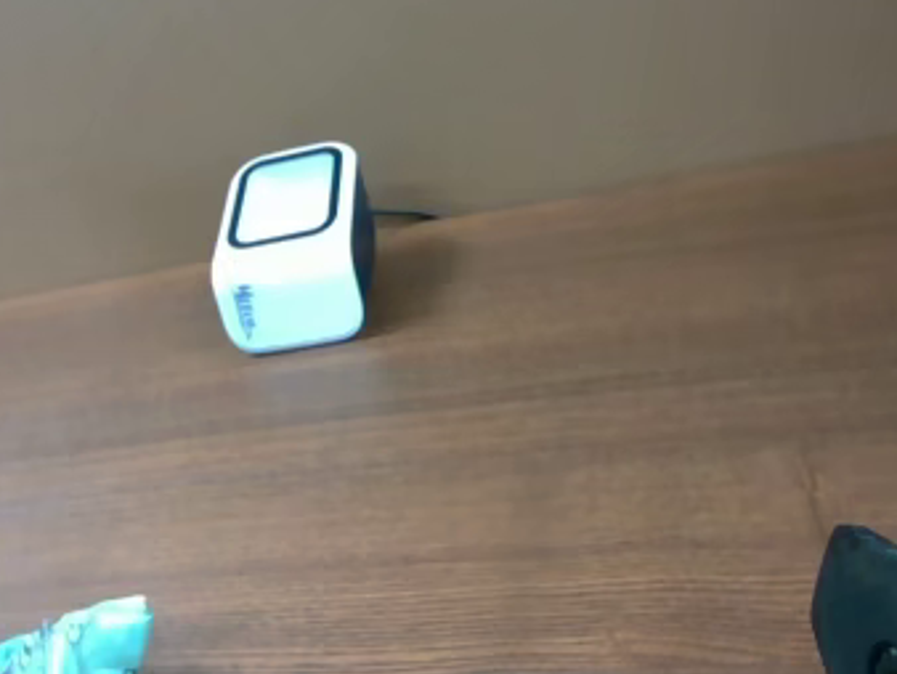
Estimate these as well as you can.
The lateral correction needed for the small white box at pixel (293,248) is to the left.
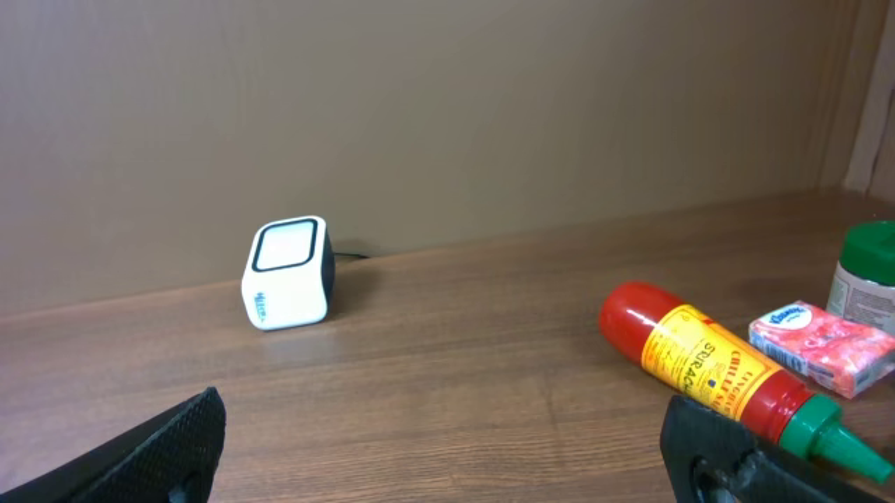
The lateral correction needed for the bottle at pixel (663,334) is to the right.
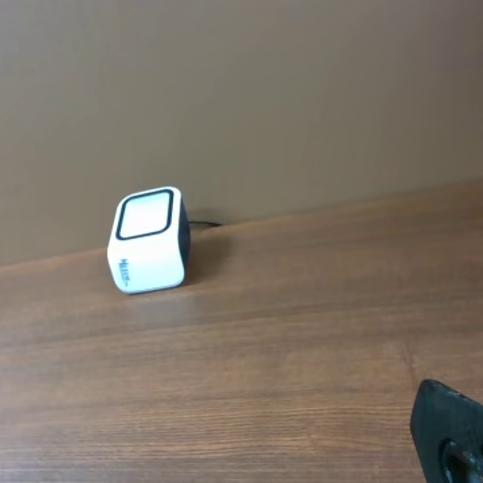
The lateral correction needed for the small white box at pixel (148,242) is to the left.
